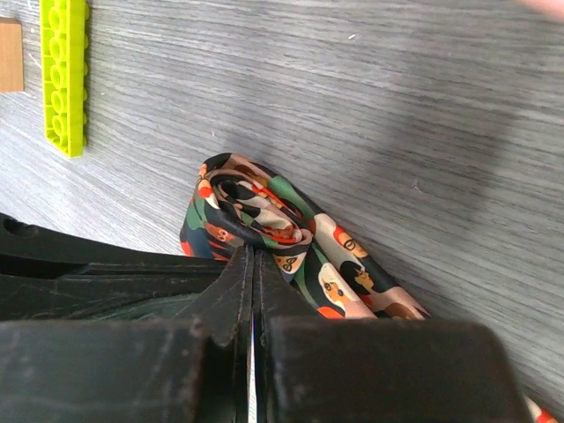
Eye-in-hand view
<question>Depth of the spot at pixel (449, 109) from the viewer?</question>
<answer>11.8 centimetres</answer>
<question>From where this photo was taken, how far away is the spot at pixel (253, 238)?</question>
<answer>13.9 centimetres</answer>
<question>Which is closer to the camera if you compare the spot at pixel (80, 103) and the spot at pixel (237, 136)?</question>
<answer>The spot at pixel (237, 136)</answer>
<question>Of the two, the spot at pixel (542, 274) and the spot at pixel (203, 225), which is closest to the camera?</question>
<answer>The spot at pixel (542, 274)</answer>
